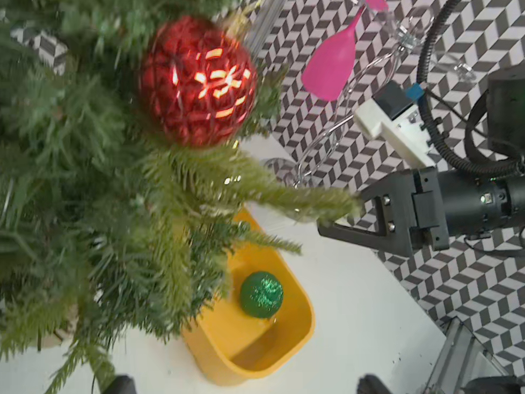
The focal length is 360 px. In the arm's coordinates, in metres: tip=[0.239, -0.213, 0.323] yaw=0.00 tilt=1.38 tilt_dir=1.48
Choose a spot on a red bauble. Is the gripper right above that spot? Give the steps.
Red bauble: at (197, 84)
Going straight down, the gripper lands: below the picture
Offset right in the picture ≈ -0.024 m
Offset up in the picture ≈ 0.095 m
Picture right, in the arm's axes = (cos(yaw), sin(yaw)) = (cos(0.00), sin(0.00)) = (1.000, 0.000)
Picture up, in the arm's axes = (-sin(yaw), cos(yaw)) = (0.000, 1.000)
Move = offset right * picture right + offset up * picture up = -0.024 * (1.000, 0.000) + 0.095 * (0.000, 1.000) = (-0.024, 0.095) m
Goal = tip + move = (0.239, -0.213) + (-0.024, 0.095) = (0.215, -0.118) m
Length of the move = sqrt((-0.024)^2 + 0.095^2) = 0.098 m
Lined up (within 0.02 m)? 0.098 >= 0.02, so no
